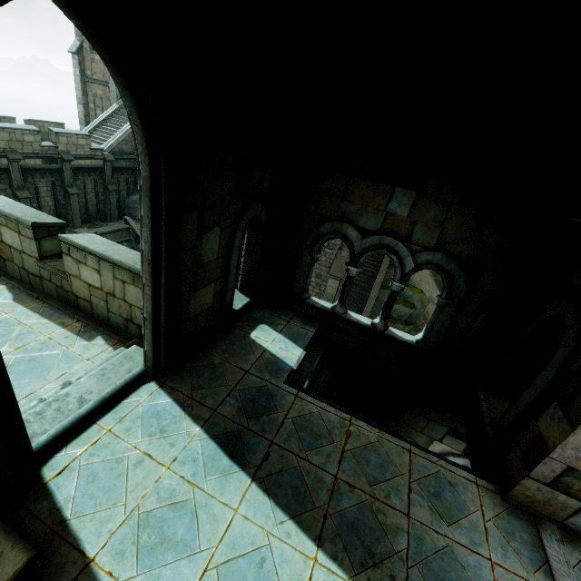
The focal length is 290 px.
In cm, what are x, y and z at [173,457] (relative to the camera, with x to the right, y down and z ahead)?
(-143, 205, 357)

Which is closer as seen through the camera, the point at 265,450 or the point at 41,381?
the point at 265,450

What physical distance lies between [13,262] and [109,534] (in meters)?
6.13

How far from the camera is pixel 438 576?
121 inches

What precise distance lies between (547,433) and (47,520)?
5.65 metres

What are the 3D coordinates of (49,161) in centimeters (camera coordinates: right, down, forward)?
(-1466, -787, 1767)

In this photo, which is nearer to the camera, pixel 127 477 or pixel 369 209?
pixel 127 477

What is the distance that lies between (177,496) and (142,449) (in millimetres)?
739

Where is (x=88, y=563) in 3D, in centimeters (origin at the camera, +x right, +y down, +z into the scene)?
(-182, 246, 262)

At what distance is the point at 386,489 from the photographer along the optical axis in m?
3.77

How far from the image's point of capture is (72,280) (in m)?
5.62

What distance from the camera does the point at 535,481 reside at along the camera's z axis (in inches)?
145

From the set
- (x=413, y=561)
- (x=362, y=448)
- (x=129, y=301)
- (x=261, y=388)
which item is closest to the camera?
(x=413, y=561)

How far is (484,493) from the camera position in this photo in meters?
4.02

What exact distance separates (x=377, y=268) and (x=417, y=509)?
2130cm

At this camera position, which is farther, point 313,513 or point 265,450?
point 265,450

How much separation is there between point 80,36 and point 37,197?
54.8ft

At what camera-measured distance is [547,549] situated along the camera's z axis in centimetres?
353

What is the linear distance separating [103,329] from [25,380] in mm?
1398

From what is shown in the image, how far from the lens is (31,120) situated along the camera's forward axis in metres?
18.9

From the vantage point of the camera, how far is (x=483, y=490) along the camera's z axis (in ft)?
13.3

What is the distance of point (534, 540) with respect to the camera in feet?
11.9

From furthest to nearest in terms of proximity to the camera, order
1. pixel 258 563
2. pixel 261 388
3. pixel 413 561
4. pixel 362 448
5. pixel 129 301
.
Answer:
pixel 129 301, pixel 261 388, pixel 362 448, pixel 413 561, pixel 258 563
